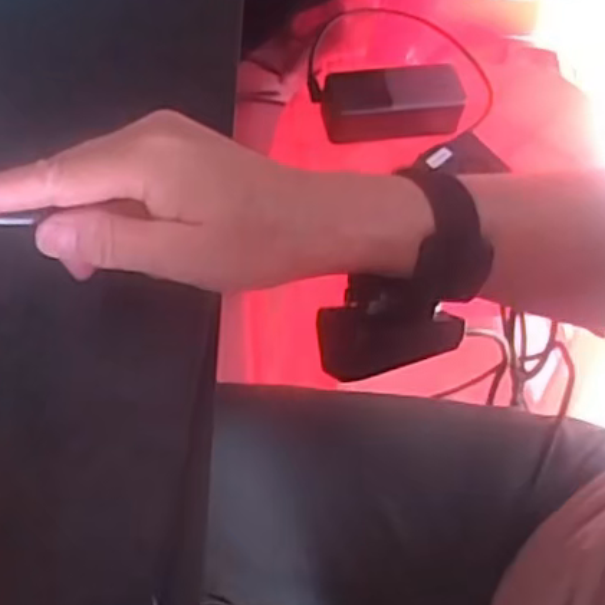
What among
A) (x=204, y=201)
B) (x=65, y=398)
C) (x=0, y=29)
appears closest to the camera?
(x=204, y=201)

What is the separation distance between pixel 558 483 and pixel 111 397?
268 millimetres

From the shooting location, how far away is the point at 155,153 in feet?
1.01

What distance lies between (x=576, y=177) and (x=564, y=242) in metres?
0.03

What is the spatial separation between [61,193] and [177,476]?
11.9 cm

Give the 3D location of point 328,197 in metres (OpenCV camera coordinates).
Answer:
(0.010, -0.044, 0.337)

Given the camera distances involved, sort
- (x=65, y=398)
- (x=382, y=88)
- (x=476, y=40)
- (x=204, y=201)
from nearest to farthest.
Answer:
(x=204, y=201)
(x=65, y=398)
(x=382, y=88)
(x=476, y=40)

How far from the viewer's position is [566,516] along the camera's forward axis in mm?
457

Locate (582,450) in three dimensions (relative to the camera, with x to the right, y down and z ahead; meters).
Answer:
(0.163, 0.083, 0.510)

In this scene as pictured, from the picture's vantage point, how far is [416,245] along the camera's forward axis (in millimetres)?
344

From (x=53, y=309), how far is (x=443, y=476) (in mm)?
244

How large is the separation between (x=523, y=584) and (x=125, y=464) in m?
0.22

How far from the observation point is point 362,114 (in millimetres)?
756

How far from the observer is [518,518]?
478mm

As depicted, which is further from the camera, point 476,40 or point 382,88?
point 476,40

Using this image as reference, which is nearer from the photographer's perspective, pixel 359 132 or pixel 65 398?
pixel 65 398

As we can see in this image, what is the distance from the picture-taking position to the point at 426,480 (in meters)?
0.48

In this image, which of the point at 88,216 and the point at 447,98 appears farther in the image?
the point at 447,98

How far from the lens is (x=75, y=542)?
32.3cm

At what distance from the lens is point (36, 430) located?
1.104 ft

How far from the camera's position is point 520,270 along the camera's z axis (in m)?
0.38

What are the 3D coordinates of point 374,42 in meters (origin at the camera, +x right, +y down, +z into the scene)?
(0.102, -0.372, 1.145)

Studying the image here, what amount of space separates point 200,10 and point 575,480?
34.7 centimetres
